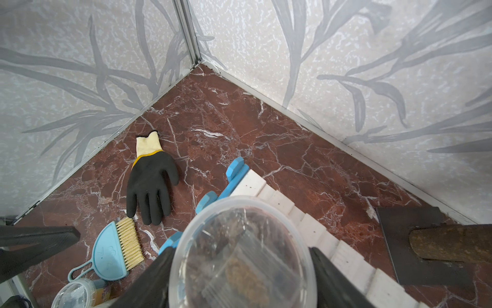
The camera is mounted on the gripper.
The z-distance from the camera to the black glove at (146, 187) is 42.6 cm.
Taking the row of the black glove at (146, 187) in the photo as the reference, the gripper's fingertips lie below it.
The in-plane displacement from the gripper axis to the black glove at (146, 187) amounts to 23.6 cm left and 16.9 cm down.
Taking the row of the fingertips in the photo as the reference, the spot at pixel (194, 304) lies below it.
